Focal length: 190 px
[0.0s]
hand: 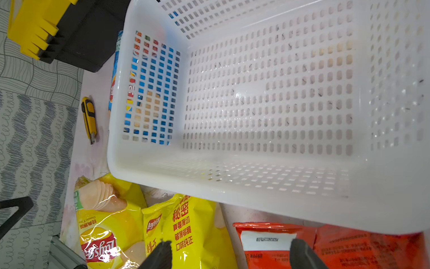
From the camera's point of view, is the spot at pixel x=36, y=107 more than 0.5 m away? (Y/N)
Y
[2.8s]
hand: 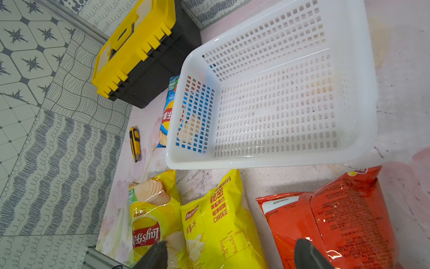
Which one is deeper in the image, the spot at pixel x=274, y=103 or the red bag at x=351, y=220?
The spot at pixel x=274, y=103.
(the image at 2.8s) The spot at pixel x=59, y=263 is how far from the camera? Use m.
Its depth is about 0.636 m.
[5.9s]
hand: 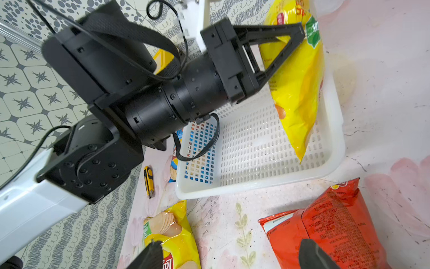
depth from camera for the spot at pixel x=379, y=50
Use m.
Estimated at 0.334 m.
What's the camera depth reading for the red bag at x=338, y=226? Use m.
0.217 m or so.
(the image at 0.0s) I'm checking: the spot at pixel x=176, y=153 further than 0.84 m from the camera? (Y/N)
N
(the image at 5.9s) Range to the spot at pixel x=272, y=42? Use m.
The depth is 0.211 m.
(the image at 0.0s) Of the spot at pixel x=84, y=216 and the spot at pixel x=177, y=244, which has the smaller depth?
The spot at pixel x=177, y=244.
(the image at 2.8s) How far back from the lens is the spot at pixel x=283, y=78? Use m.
0.398 m or so.
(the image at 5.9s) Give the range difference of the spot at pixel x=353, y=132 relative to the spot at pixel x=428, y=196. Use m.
Just about 0.092 m.
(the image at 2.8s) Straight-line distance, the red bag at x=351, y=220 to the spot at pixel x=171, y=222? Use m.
About 0.342 m apart.
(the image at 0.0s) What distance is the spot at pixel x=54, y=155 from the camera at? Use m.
Roughly 0.644 m.
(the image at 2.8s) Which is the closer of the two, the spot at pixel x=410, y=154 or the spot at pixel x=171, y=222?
The spot at pixel x=410, y=154, by the look of it.
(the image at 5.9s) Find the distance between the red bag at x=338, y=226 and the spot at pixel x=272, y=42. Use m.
0.218 m
